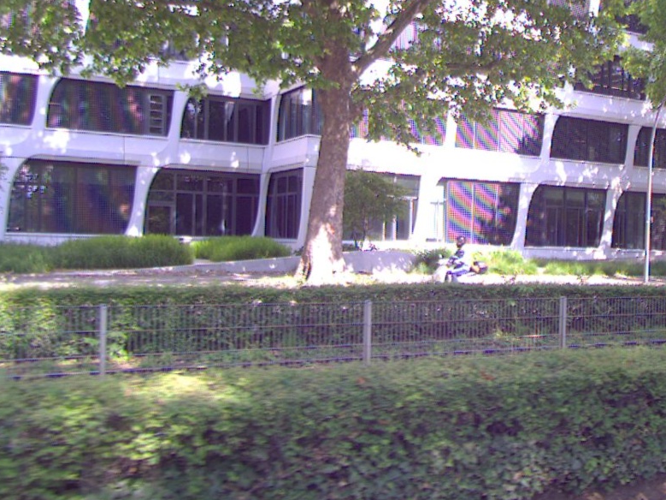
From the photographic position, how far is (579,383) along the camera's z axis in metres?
4.74

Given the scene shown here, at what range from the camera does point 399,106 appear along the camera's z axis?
2505 cm

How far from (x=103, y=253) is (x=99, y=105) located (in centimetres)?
1862

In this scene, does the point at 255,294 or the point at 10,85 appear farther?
the point at 10,85

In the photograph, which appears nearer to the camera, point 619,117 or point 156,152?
point 156,152

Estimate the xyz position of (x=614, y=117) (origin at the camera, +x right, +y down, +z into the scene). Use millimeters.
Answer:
(15399, -6967, 44688)

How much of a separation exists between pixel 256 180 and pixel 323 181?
18117 mm

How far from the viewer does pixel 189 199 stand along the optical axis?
4139 centimetres

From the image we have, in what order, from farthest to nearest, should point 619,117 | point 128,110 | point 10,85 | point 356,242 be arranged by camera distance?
point 619,117, point 128,110, point 10,85, point 356,242

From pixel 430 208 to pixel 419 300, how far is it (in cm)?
2840

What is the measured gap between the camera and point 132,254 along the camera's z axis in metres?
29.3

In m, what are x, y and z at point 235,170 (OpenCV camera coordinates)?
(-4.68, -3.72, 42.24)

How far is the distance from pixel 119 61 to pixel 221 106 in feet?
52.5

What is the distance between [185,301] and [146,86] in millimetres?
31240

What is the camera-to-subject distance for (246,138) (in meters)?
42.4

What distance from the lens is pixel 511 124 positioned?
4176cm

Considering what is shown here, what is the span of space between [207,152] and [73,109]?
613cm

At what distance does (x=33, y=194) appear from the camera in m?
38.6

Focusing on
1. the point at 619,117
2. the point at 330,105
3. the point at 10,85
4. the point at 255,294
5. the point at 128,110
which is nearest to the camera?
the point at 255,294

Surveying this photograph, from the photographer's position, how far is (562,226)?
43315 mm

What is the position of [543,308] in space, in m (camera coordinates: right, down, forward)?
(3.47, 0.93, 13.58)

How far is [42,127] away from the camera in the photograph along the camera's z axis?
3852cm

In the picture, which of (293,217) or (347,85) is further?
(293,217)
